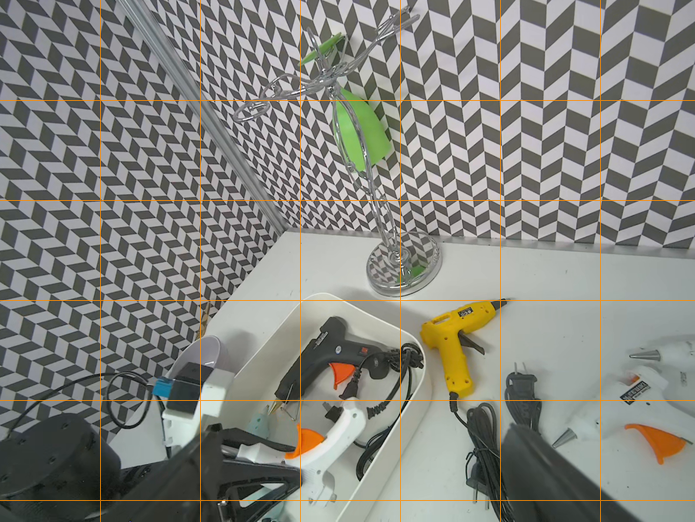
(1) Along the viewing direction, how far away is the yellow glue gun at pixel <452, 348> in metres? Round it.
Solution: 0.39 m
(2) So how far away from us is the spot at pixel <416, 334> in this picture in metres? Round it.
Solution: 0.46 m
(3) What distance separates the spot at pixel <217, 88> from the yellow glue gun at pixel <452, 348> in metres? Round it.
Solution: 0.67 m
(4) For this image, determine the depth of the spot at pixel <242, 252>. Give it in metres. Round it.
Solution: 0.81 m
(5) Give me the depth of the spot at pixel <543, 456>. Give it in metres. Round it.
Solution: 0.07 m
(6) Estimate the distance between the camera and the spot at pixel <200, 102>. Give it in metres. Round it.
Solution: 0.66 m
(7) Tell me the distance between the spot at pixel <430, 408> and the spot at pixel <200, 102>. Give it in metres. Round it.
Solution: 0.74 m
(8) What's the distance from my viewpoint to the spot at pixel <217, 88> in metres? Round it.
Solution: 0.63 m
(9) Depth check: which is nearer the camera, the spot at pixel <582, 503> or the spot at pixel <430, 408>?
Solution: the spot at pixel <582, 503>
